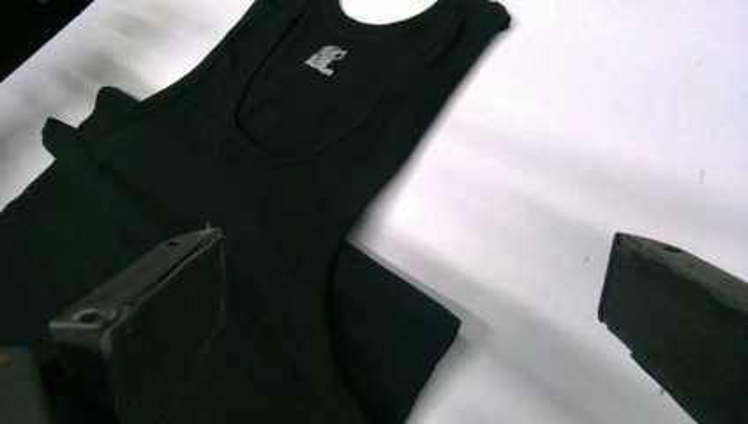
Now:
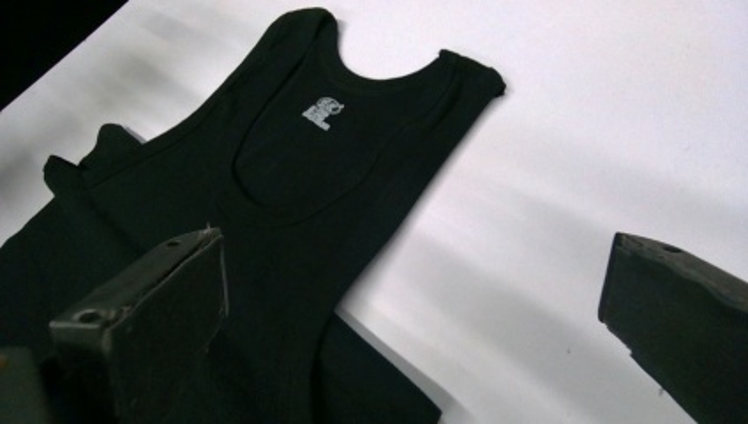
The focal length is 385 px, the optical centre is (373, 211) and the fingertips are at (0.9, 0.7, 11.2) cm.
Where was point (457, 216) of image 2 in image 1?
[467, 144]
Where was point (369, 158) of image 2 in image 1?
[374, 96]
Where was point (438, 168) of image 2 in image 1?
[447, 97]
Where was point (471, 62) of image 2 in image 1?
[475, 0]
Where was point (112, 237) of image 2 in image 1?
[114, 190]
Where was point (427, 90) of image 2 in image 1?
[430, 30]
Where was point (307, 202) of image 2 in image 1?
[313, 141]
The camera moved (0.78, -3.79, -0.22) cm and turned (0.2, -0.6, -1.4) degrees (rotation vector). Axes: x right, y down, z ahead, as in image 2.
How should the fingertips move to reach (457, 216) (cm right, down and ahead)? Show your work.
Match in image 1: (467, 144)
Lens distortion: small
With the camera's turn undone = (467, 144) rotated by (-0.2, 0.6, 1.4) degrees = (473, 148)
Disparity in y = 148 - 216 = -68 px
Pixels from centre = 148 - 211 = -63 px
Depth = (focal length * move down - pixels from centre * move ahead) / disparity = (385 * (-3.79) - (-63) * (-0.22)) / (-68) = (-1459.15 - 13.86) / (-68) = -1473.01 / (-68) = 21.7 cm
Right of the camera = (x - centre x) * depth / focal length = (457 - 373) * 21.7 / 385 = 4.7 cm
Down from the camera = (y - centre y) * depth / focal length = (216 - 211) * 21.7 / 385 = 0.3 cm
From the fingertips = (right, down, depth) - fingertips = (4.7, 0.3, 21.7) - (0.9, 0.7, 11.2) = (3.8, -0.4, 10.5) cm
Is that point where the fingertips would close? no
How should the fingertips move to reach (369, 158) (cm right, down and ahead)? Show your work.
Match in image 1: (374, 96)
Lens distortion: small
With the camera's turn undone = (374, 96) rotated by (-0.2, 0.6, 1.4) degrees = (381, 98)
Disparity in y = 98 - 158 = -60 px
Pixels from centre = 98 - 211 = -113 px
Depth = (focal length * move down - pixels from centre * move ahead) / disparity = (385 * (-3.79) - (-113) * (-0.22)) / (-60) = (-1459.15 - 24.86) / (-60) = -1484.01 / (-60) = 24.7 cm
Right of the camera = (x - centre x) * depth / focal length = (369 - 373) * 24.7 / 385 = -0.3 cm
Down from the camera = (y - centre y) * depth / focal length = (158 - 211) * 24.7 / 385 = -3.4 cm
From the fingertips = (right, down, depth) - fingertips = (-0.3, -3.4, 24.7) - (0.9, 0.7, 11.2) = (-1.2, -4.1, 13.5) cm
Is that point where the fingertips would close? no
